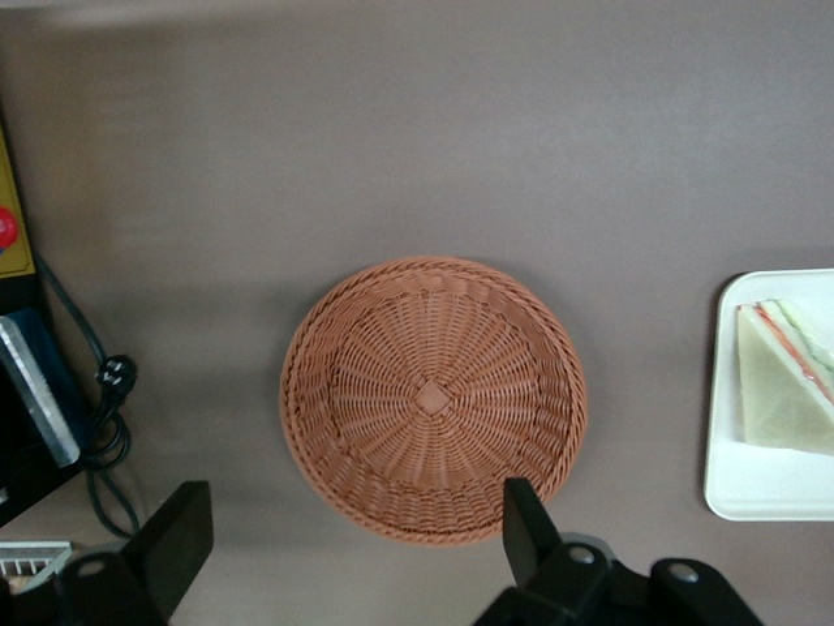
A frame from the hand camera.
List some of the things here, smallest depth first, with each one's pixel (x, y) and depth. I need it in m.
1. sandwich: [787, 376]; 0.455 m
2. yellow emergency stop box: [16, 257]; 0.510 m
3. brown wicker basket: [411, 391]; 0.527 m
4. white rectangular plate: [743, 481]; 0.530 m
5. white plastic grate: [25, 565]; 0.598 m

